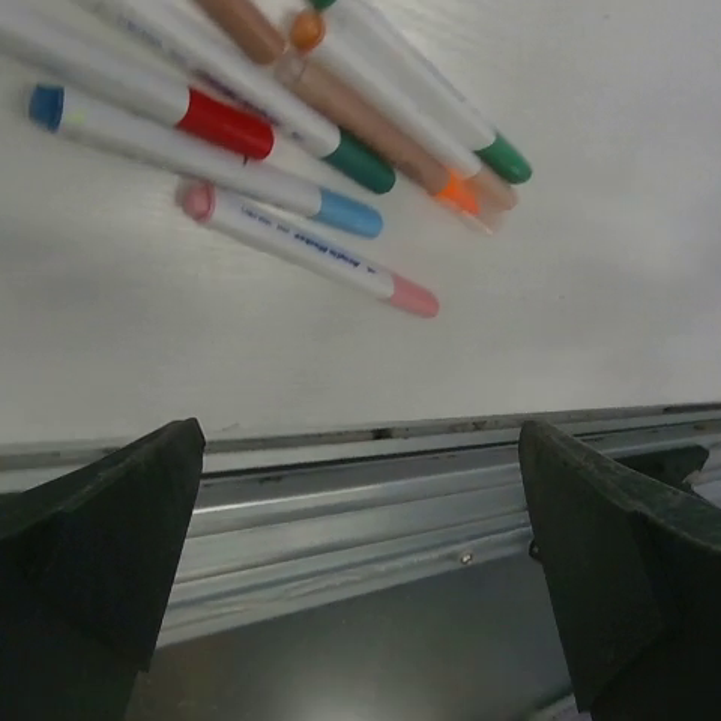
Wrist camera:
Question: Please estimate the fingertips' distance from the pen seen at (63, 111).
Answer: 12.3 cm.

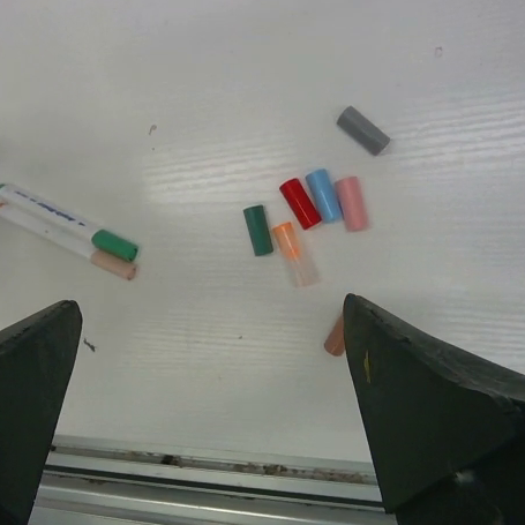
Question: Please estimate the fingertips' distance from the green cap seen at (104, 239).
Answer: 18.1 cm.

